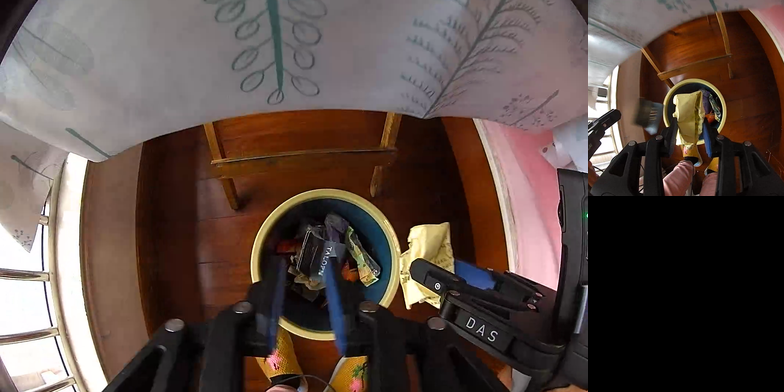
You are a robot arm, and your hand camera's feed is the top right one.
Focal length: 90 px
Which is closer to where the photo was taken from, pixel (730, 89) or the yellow paper near (688, 111)?
[a] the yellow paper near (688, 111) [b] pixel (730, 89)
-> [a]
If I'm looking through this camera, how far away is pixel (668, 60)?
[a] 0.70 m [b] 0.49 m [c] 1.02 m [d] 0.34 m
-> [a]
Tell me which of pixel (728, 24) and pixel (690, 104) sits nearer to the lens.
[a] pixel (690, 104) [b] pixel (728, 24)
-> [a]
Could you estimate how far pixel (629, 41) is from the camera?
[a] 0.08 m [b] 0.34 m [c] 0.13 m [d] 0.21 m
-> [a]
distance from camera to pixel (693, 89)?
[a] 0.41 m [b] 0.68 m
-> [a]
How far off is the yellow paper near (688, 111) from pixel (668, 60)?
[a] 0.69 m [b] 0.44 m
-> [a]
distance from camera to pixel (713, 28)?
[a] 0.99 m [b] 0.57 m
-> [b]
